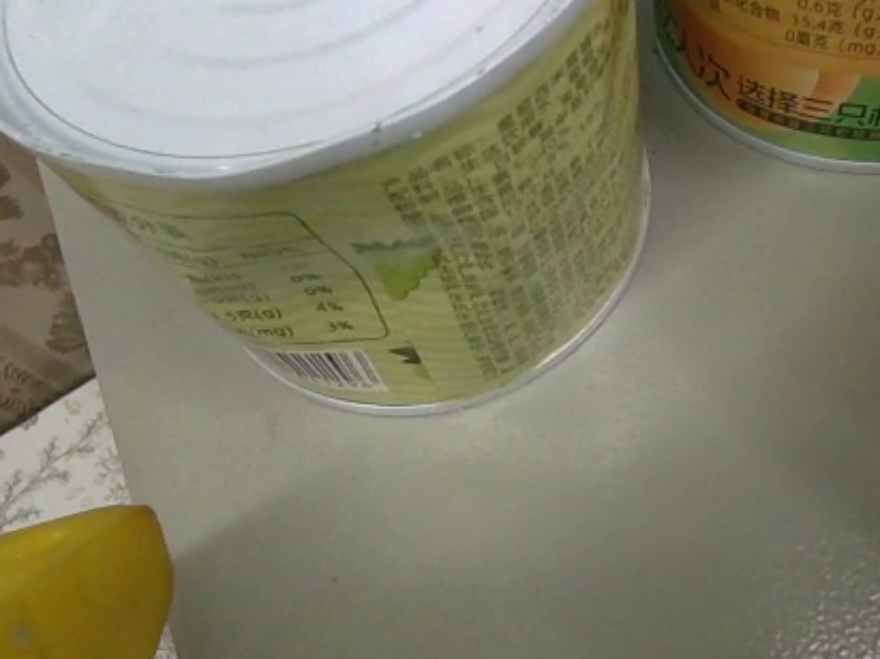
What tool-frame translation puts the tip on the yellow-green can at (335,84)?
A) right 2.2 centimetres; down 5.1 centimetres; forward 0.3 centimetres B) right 2.2 centimetres; up 5.1 centimetres; forward 0.3 centimetres C) left 2.2 centimetres; up 5.1 centimetres; forward 0.3 centimetres D) left 2.2 centimetres; down 5.1 centimetres; forward 0.3 centimetres
C) left 2.2 centimetres; up 5.1 centimetres; forward 0.3 centimetres
